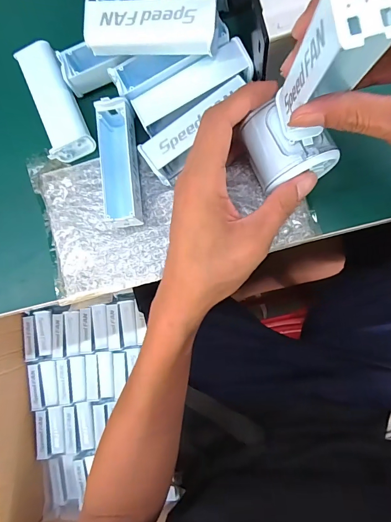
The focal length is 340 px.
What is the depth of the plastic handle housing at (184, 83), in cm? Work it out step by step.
Endpoints: (137, 115), (248, 55)
Real size ≈ 10.5 cm
Size in the image = sqrt((248 - 137)^2 + (115 - 55)^2) = 126 px
Distance from the camera = focal length * real size / size in the image = 340 * 10.5 / 126 = 28.3 cm
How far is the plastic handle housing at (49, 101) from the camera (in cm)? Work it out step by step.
Endpoints: (24, 47), (76, 160)
Real size ≈ 11.2 cm
Size in the image = sqrt((76 - 24)^2 + (160 - 47)^2) = 124 px
Distance from the camera = focal length * real size / size in the image = 340 * 11.2 / 124 = 30.7 cm
